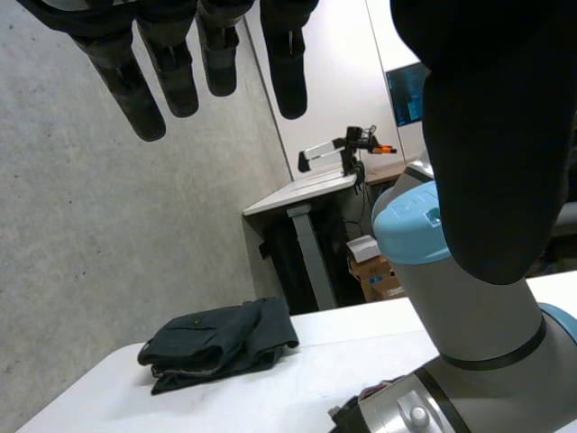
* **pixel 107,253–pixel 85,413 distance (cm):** 42.2
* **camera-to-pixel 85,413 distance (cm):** 62.6
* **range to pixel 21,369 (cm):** 67.3
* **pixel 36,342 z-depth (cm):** 71.0
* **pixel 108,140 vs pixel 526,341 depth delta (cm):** 81.6
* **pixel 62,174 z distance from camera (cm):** 85.4
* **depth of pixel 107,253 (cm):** 93.8
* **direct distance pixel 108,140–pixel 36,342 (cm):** 58.2
